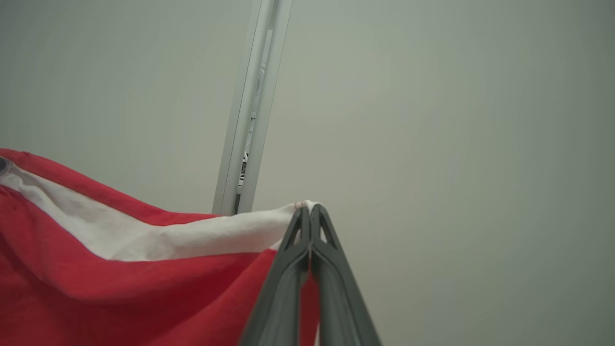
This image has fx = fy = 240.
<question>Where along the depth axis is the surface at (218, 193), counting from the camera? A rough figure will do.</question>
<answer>47 centimetres</answer>
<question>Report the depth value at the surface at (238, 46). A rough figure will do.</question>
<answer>47 centimetres</answer>
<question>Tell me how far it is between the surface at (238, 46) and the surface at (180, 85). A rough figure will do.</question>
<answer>15 centimetres</answer>
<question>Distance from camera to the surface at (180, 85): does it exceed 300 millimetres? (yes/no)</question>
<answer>yes</answer>
